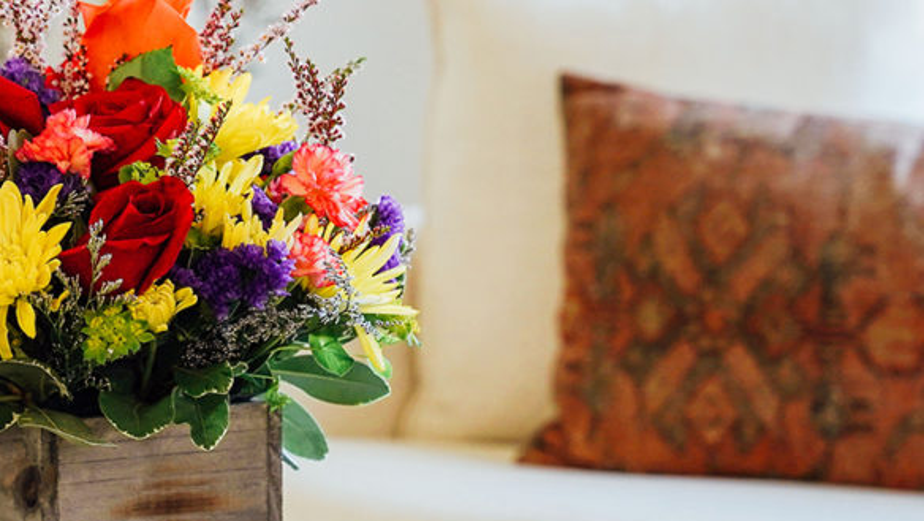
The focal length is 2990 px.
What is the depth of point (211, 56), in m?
1.250
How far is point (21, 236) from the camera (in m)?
1.165
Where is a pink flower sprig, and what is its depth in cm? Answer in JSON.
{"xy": [320, 95], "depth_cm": 123.6}
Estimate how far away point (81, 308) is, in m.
1.170
